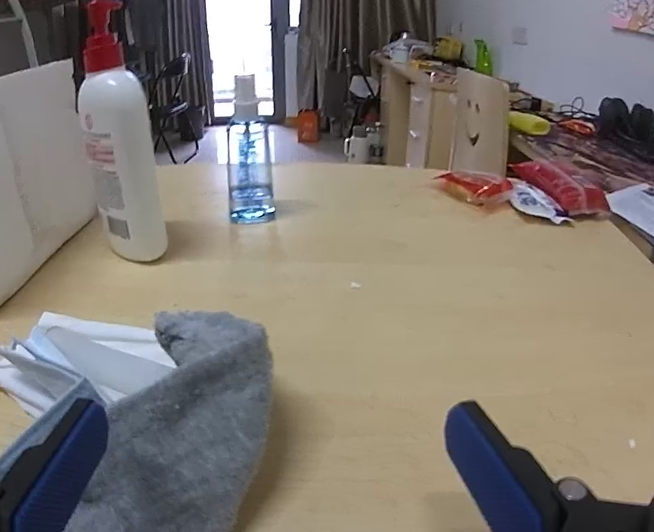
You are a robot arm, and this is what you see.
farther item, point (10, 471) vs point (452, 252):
Point (452, 252).
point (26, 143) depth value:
24 centimetres.
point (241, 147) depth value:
32 centimetres.
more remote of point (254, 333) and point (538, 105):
Point (538, 105).
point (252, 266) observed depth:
29 centimetres.
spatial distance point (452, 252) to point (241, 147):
19 centimetres.
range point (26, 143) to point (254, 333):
25 centimetres.
